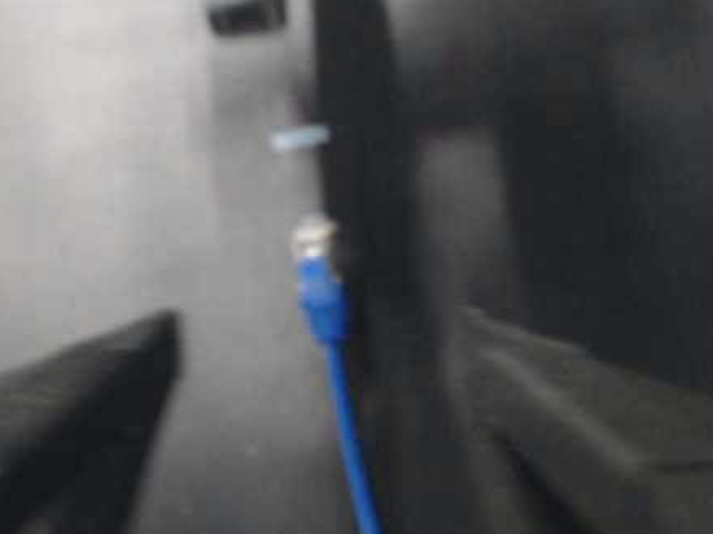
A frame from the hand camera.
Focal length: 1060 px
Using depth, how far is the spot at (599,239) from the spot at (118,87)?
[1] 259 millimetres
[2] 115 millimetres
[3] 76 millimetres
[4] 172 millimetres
[4]

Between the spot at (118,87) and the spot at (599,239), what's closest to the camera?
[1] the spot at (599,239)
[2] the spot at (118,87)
[1]

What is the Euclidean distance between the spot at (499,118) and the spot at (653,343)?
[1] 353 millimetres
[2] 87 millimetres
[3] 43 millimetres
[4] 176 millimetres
[2]

